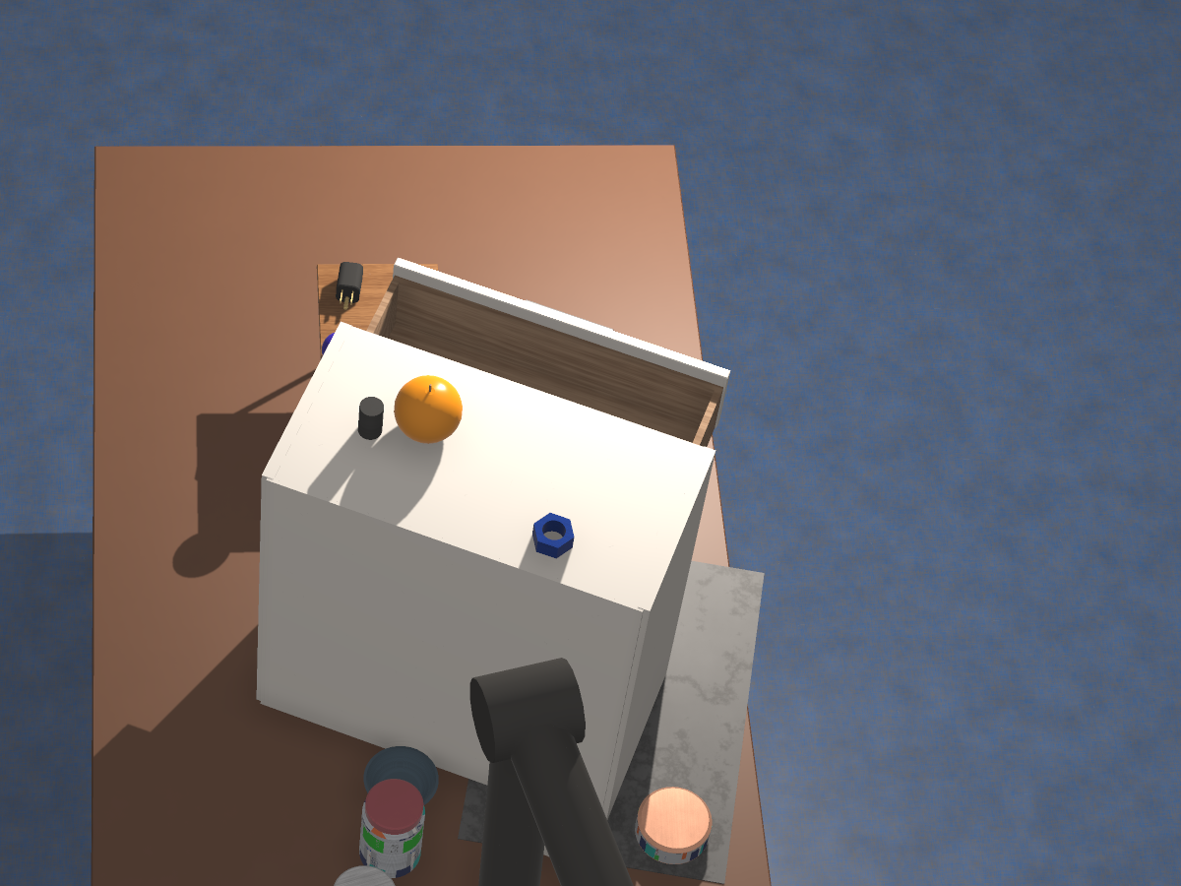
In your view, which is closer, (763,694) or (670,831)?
(670,831)

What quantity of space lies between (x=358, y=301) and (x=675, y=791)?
27.47 inches

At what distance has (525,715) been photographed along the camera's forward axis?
299.1 centimetres

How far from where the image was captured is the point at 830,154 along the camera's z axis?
17.921 feet

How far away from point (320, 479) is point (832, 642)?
169.8 cm

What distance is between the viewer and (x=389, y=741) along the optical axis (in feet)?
12.062

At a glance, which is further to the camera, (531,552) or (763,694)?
(763,694)

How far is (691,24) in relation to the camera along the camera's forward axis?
5605 millimetres

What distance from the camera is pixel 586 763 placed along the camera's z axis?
3.564m

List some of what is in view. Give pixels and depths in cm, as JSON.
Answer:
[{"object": "jar", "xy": [392, 827], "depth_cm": 350.5}, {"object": "can", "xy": [673, 825], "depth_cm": 363.0}]

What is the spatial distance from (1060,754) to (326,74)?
171.1cm

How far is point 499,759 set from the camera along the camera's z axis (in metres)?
3.012

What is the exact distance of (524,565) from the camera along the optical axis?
331.1 centimetres

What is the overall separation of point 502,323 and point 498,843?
25.46 inches

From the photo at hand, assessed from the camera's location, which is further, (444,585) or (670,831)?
(670,831)

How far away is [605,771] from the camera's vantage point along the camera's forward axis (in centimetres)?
356.3

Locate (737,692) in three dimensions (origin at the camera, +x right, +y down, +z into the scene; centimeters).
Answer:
(17.3, 29.3, 378.1)

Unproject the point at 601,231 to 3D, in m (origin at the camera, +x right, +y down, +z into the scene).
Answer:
(0.015, -0.273, 4.166)
